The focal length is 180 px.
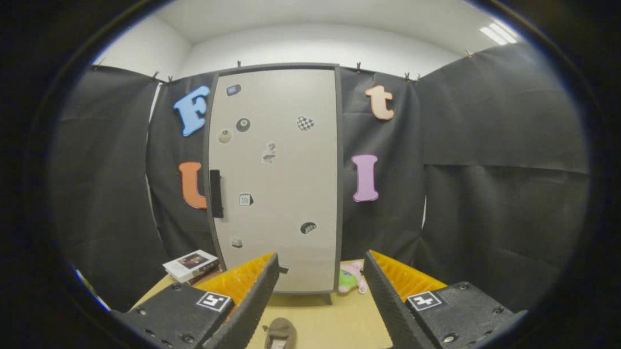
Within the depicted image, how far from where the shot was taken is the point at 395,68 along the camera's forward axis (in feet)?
3.491

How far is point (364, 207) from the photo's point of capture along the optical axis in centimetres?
101.7

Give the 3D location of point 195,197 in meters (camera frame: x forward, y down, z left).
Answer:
(0.904, 0.143, 0.673)

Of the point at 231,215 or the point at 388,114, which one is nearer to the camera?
the point at 231,215

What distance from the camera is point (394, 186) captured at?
1029mm

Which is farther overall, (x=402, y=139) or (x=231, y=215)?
(x=402, y=139)

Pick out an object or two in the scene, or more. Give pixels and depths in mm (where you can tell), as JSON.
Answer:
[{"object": "dark handle", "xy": [215, 192], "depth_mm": 475}, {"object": "table", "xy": [334, 328]}, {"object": "brown slipper-like shoe", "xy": [280, 340]}, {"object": "tall pale grey shoe cabinet", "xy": [274, 175], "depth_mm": 475}]

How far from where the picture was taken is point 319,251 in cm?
49.5

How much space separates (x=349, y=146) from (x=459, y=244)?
922 mm

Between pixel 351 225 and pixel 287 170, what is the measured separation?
71.3cm

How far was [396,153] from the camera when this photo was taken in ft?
3.407

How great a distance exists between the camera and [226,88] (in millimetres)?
447

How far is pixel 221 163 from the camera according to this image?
468mm

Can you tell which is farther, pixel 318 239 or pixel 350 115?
pixel 350 115

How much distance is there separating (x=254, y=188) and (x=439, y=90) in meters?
1.207

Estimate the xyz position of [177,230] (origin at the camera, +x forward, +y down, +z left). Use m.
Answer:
(0.868, 0.386, 0.843)

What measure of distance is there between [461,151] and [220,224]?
1144 mm

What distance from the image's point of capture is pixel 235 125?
0.460 meters
